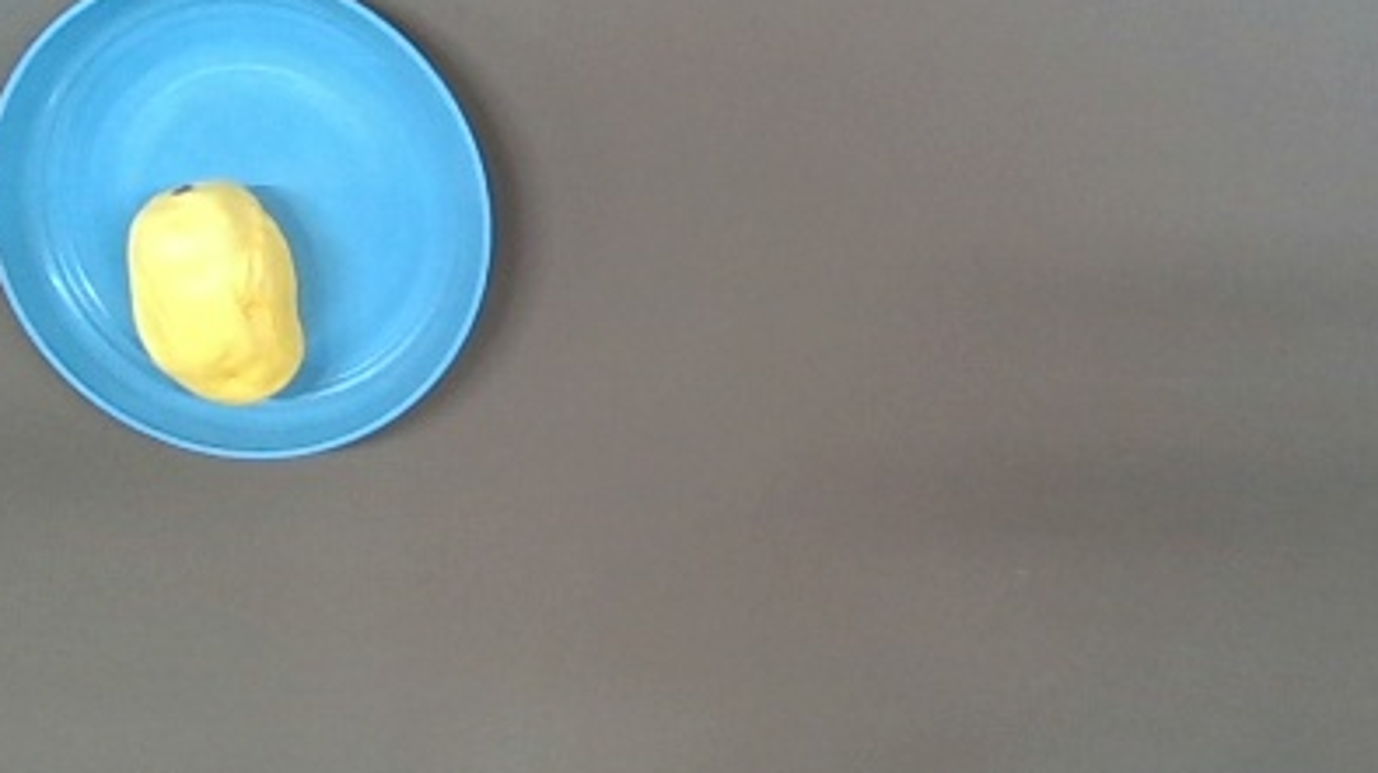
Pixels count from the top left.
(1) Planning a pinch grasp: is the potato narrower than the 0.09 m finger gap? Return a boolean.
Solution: true
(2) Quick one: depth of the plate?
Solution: 0.541 m
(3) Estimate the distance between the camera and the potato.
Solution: 0.512 m
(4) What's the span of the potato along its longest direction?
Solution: 0.088 m
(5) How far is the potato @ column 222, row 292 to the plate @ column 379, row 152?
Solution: 0.083 m
